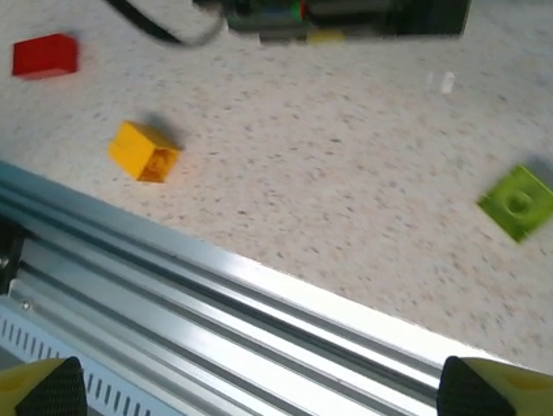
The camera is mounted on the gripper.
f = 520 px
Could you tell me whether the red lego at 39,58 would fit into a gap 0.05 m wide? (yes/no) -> yes
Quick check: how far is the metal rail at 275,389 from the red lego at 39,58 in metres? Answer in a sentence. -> My estimate is 0.342 m.
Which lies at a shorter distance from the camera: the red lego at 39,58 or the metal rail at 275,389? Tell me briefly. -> Closer: the metal rail
